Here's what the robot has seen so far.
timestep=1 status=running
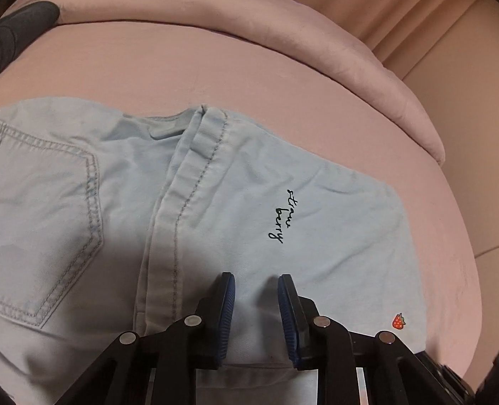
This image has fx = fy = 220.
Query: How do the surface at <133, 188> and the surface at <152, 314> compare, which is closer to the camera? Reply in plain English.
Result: In the comparison between the surface at <133, 188> and the surface at <152, 314>, the closer to the camera is the surface at <152, 314>.
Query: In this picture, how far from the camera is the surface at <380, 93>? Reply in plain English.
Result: The distance from the camera to the surface at <380, 93> comes out to 15.1 inches.
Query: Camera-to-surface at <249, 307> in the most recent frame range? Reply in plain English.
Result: The range from the camera to the surface at <249, 307> in the most recent frame is 4.2 inches.
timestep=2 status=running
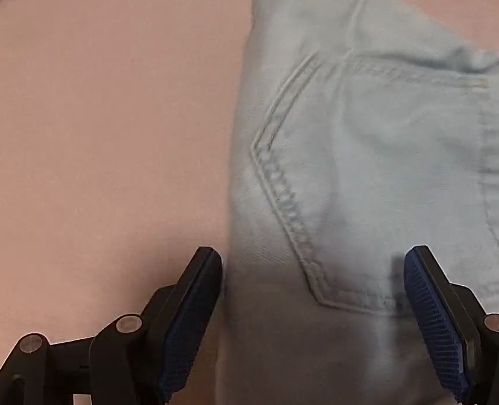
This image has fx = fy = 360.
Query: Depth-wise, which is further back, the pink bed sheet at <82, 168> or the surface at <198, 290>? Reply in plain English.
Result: Comparing how far the pink bed sheet at <82, 168> and the surface at <198, 290> are from the camera, the farther is the pink bed sheet at <82, 168>.
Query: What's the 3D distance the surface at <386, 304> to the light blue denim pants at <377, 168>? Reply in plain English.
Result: The direct distance between the surface at <386, 304> and the light blue denim pants at <377, 168> works out to 2.0 inches.
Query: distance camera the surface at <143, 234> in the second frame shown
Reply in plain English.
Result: The scene depth at the surface at <143, 234> in the second frame shown is 5.4 inches.
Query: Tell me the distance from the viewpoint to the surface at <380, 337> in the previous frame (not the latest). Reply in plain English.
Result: The surface at <380, 337> in the previous frame (not the latest) sits 2.3 inches from the camera.
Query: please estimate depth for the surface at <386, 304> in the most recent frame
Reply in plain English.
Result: The range from the camera to the surface at <386, 304> in the most recent frame is 4.4 inches.
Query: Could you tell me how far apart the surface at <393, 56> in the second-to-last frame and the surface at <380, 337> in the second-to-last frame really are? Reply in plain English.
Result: In the real scene, the surface at <393, 56> in the second-to-last frame and the surface at <380, 337> in the second-to-last frame are separated by 68.0 inches, point to point.
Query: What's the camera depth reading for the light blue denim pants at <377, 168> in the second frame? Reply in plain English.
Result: From where the picture was taken, the light blue denim pants at <377, 168> in the second frame is about 5.2 inches away.
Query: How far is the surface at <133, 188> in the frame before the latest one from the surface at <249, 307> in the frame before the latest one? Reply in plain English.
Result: As the crow flies, the surface at <133, 188> in the frame before the latest one to the surface at <249, 307> in the frame before the latest one is 3.6 inches.
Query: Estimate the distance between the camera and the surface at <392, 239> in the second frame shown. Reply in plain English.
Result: From the lens, the surface at <392, 239> in the second frame shown is about 4.8 inches away.
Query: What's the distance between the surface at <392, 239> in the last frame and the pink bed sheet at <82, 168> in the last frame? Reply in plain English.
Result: Straight-line distance, the surface at <392, 239> in the last frame to the pink bed sheet at <82, 168> in the last frame: 5.2 inches.
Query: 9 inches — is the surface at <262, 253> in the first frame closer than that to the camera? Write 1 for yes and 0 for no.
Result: 1
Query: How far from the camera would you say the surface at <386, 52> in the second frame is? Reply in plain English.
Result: Along the camera's viewing axis, the surface at <386, 52> in the second frame is 5.9 inches out.
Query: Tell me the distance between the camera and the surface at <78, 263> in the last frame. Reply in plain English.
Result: Relative to the camera, the surface at <78, 263> in the last frame sits at a depth of 5.2 inches.
